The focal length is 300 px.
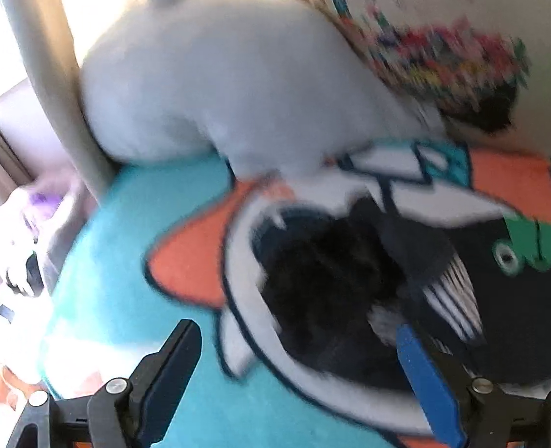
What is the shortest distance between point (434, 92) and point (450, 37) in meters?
0.072

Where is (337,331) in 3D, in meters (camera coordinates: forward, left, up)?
(0.206, -0.045, -0.078)

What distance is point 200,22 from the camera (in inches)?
9.43

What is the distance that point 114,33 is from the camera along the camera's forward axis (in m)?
0.271

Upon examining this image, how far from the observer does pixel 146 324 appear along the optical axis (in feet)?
0.800

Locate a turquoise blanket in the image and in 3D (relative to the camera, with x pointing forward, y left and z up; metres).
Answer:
(116, 266), at (0.286, 0.170, -0.042)

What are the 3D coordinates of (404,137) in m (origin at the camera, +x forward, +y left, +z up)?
(0.323, -0.150, 0.104)

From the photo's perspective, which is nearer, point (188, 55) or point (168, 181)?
point (188, 55)

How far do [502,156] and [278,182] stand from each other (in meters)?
0.283

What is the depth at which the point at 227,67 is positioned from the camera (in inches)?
9.93

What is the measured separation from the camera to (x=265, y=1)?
0.240 meters

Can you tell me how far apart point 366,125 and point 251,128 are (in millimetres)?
122

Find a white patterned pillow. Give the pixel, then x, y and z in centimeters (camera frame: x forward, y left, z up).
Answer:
[474, 11], at (15.4, -15.1, 17.3)

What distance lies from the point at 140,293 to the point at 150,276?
0.065 feet

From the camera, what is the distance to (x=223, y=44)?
24.3 cm

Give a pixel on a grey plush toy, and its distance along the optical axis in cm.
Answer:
[224, 79], 25.9 cm

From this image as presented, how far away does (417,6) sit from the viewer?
7.05 inches

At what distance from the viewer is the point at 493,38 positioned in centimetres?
16.4

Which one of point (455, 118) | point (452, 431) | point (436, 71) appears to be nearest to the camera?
point (452, 431)

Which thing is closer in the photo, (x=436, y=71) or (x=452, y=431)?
(x=452, y=431)
